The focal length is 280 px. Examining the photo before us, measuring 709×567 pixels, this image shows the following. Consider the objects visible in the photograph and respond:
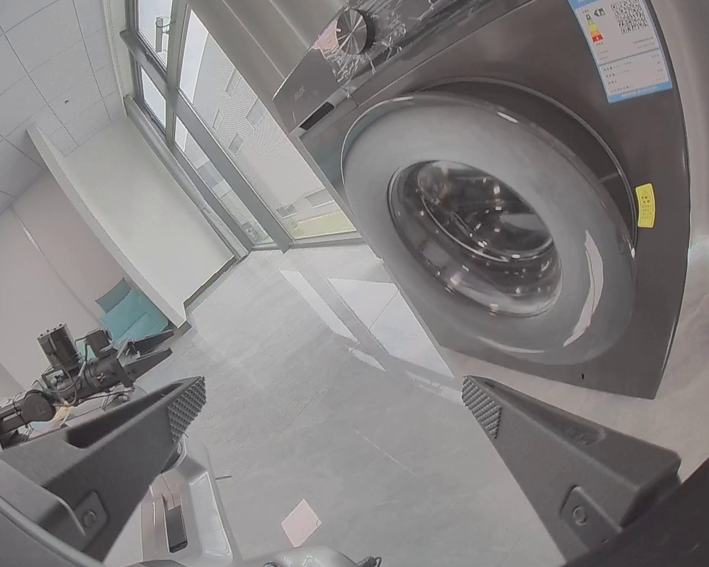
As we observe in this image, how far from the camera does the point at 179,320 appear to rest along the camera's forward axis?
2.706 meters

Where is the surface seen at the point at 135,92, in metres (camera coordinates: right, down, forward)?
(-2.932, -2.455, 2.495)

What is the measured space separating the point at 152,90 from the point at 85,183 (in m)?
1.536

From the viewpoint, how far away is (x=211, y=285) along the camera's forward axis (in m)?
3.693

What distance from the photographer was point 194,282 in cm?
355.6

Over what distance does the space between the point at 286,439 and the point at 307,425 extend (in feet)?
0.315

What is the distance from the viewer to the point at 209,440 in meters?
1.136

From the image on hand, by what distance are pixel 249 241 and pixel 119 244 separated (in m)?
1.792

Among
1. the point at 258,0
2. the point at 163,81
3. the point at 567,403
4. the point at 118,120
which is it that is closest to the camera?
the point at 567,403

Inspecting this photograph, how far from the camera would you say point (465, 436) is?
63.2 centimetres

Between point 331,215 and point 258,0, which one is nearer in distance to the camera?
point 258,0

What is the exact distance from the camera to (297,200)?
2230mm

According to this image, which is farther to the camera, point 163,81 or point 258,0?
point 163,81

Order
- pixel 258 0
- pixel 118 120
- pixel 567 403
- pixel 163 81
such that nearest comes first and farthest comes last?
1. pixel 567 403
2. pixel 258 0
3. pixel 163 81
4. pixel 118 120

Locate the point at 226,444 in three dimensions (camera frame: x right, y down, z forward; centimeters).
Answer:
(-53.1, 71.2, 106.7)

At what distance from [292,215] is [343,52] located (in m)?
2.298

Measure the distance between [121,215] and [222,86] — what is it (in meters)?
2.505

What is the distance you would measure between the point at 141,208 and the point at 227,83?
2.514 meters

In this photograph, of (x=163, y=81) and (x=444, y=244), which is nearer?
(x=444, y=244)

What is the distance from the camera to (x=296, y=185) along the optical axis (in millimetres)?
2049

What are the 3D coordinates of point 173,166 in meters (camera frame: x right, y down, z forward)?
(-2.473, -1.543, 3.129)

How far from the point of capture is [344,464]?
75.2cm

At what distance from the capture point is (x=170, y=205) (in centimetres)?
328.2
